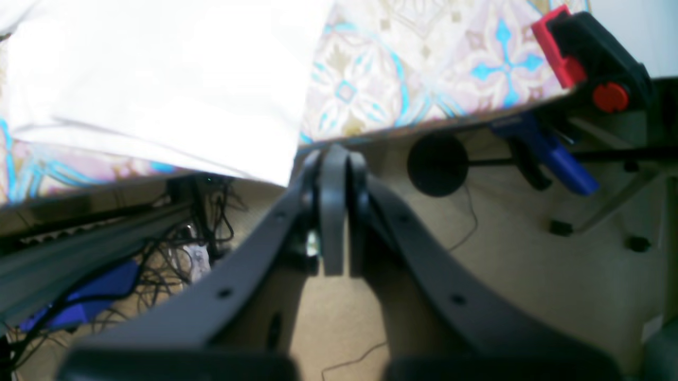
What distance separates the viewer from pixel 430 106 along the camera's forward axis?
0.674 ft

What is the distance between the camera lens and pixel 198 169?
183 millimetres

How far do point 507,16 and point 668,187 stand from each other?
163.4cm

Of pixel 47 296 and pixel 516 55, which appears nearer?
pixel 516 55

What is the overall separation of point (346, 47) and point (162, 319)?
0.19m

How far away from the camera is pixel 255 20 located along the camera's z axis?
0.591ft

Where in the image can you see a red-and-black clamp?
[588, 53]

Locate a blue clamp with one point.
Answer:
(551, 148)

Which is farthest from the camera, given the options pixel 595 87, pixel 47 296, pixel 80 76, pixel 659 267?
pixel 659 267

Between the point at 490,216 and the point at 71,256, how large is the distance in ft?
3.74

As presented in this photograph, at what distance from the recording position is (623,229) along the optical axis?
1.19 meters

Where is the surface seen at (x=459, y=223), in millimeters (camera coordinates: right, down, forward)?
(435, 118, 1047)

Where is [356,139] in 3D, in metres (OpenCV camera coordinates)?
(0.013, -0.037, 0.209)

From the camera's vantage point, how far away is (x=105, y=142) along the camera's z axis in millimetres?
170

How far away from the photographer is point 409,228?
79mm

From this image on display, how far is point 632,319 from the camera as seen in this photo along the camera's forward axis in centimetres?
124.1

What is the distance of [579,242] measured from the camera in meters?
1.15

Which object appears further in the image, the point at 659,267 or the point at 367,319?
the point at 659,267

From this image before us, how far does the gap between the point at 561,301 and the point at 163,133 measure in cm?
148.8
